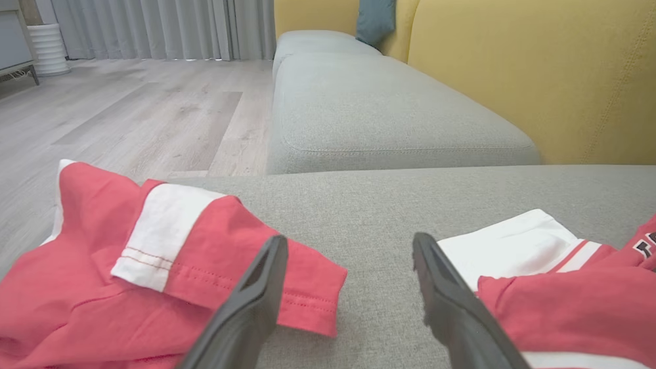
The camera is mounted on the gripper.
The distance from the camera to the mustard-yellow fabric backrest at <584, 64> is 597 mm.
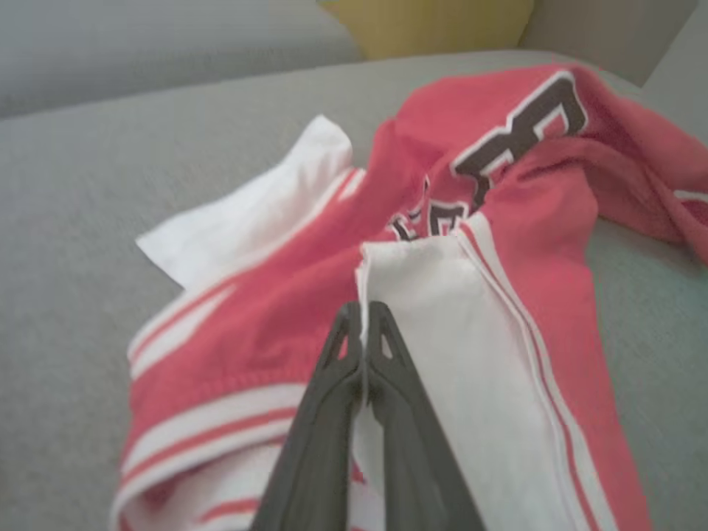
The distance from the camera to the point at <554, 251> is 162 mm.
